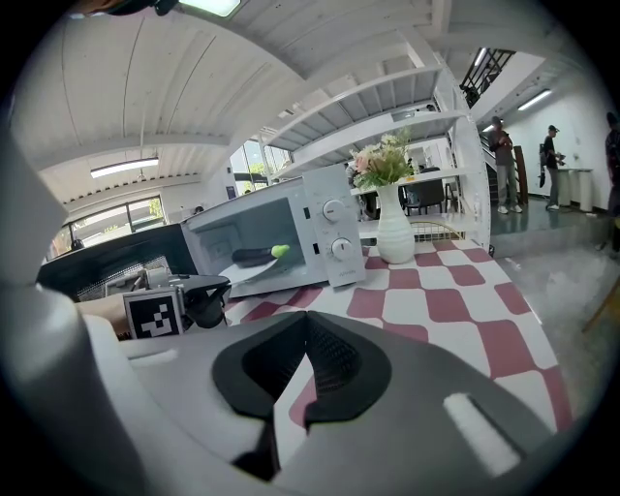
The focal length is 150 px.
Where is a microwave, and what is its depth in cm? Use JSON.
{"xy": [308, 214], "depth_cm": 29.7}
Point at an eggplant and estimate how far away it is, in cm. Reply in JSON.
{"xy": [250, 257], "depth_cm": 31.1}
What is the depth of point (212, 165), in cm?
300.9
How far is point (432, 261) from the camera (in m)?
0.300
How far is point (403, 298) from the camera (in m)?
0.224
